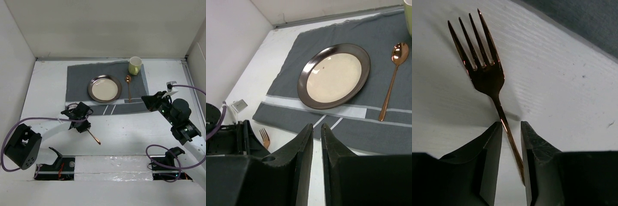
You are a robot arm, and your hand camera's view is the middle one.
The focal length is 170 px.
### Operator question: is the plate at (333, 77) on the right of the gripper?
Yes

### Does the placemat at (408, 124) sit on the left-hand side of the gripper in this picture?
No

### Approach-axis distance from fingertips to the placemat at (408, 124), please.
10.4 centimeters

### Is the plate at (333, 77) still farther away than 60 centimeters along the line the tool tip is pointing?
No

